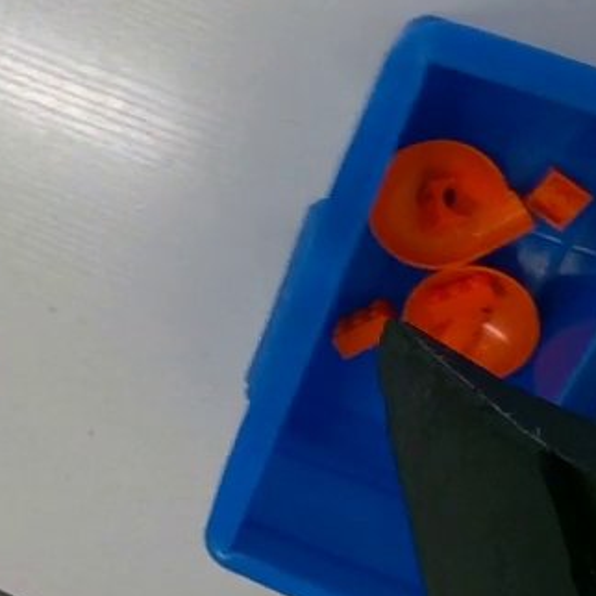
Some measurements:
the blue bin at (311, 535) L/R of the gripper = right
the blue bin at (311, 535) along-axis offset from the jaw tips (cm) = 0.8
